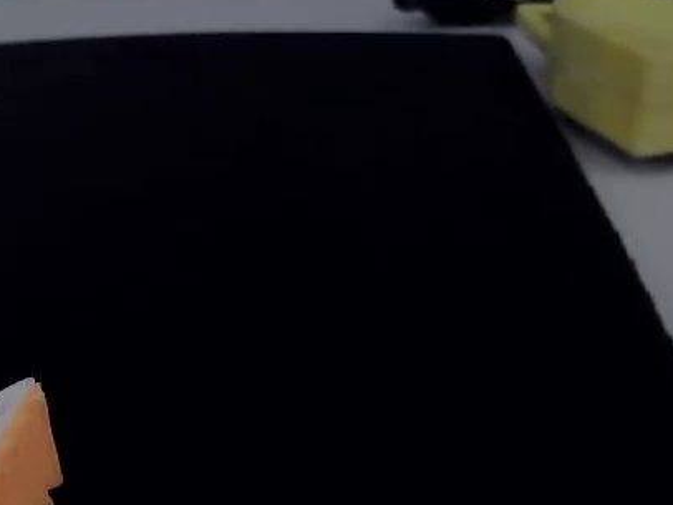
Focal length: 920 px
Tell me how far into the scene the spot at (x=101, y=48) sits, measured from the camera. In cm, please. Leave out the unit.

80.1

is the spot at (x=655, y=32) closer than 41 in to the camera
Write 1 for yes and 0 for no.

1

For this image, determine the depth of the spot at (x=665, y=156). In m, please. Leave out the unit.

0.665

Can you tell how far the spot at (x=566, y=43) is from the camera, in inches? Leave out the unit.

26.2

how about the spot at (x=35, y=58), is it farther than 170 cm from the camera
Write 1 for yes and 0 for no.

0

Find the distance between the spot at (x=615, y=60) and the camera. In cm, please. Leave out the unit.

61.5

